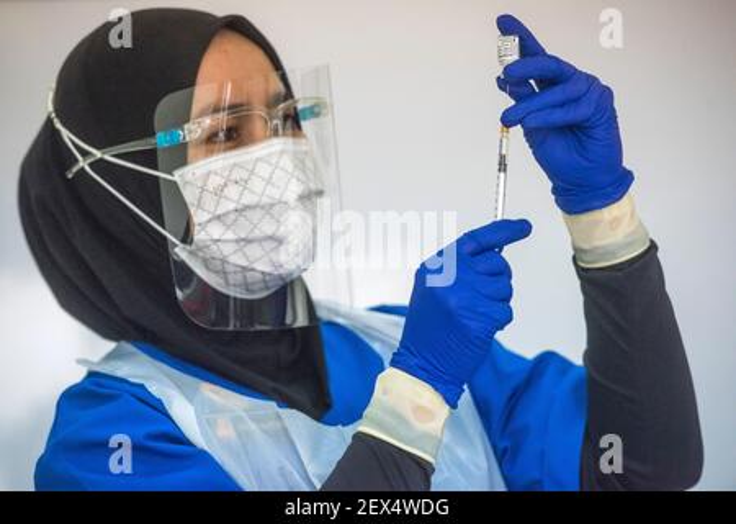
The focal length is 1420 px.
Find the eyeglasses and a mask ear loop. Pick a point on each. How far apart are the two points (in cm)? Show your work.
Eyeglasses: at (224, 130), depth: about 96.1 cm
Mask ear loop: at (113, 161), depth: about 97.3 cm
Gap across the image: about 8.0 cm
Depth gap = 97.3 - 96.1 = 1.2 cm
Total distance = sqrt(gap across the image^2 + depth gap^2) = sqrt(8.0^2 + 1.2^2) = 8.1 cm
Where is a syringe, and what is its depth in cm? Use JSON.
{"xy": [502, 172], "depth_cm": 91.8}
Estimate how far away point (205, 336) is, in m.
0.990
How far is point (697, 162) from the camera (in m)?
0.994
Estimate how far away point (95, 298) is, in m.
0.996
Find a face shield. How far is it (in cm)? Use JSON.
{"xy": [251, 198], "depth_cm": 95.8}
